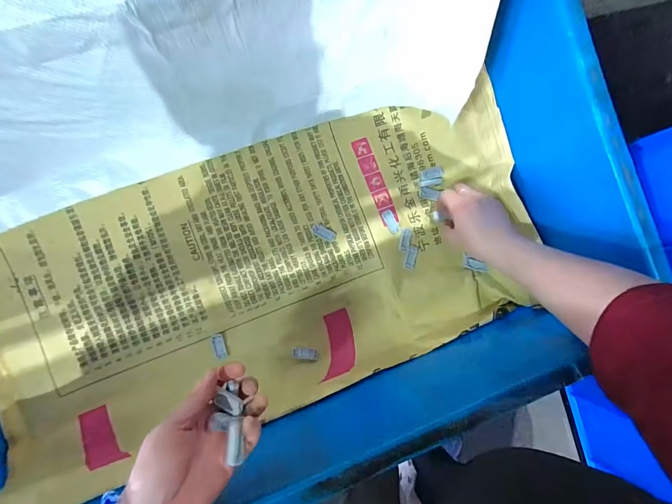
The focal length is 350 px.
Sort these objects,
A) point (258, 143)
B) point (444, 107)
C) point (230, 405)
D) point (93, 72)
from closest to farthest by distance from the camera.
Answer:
point (230, 405) → point (93, 72) → point (444, 107) → point (258, 143)

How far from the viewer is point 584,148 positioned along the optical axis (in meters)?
0.38

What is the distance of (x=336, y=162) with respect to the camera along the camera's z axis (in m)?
0.53

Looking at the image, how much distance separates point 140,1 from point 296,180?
0.862ft

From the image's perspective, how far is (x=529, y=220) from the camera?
466 mm

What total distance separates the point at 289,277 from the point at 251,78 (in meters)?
0.27

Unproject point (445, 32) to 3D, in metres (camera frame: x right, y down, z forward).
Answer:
(0.124, -0.249, 0.402)

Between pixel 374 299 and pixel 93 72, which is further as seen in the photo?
pixel 374 299

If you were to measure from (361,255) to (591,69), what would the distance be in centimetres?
33.3

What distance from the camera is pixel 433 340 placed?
48.8 cm

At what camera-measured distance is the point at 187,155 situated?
0.49 metres

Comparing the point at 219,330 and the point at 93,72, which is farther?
the point at 219,330

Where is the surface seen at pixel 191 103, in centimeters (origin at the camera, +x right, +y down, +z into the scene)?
(-17.7, -18.3, 43.6)

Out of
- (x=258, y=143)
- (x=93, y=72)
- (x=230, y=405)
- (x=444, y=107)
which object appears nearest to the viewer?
(x=230, y=405)

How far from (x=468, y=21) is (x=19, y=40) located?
16.89 inches

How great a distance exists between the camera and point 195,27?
0.36 meters

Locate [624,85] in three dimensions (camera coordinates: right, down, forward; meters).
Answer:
(0.534, -0.309, 0.657)

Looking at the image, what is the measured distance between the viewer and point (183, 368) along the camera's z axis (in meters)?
0.48

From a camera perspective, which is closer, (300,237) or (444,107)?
(444,107)

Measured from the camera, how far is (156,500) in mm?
256

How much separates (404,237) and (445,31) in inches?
10.39

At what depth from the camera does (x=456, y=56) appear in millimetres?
413

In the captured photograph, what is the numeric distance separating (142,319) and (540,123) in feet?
1.84
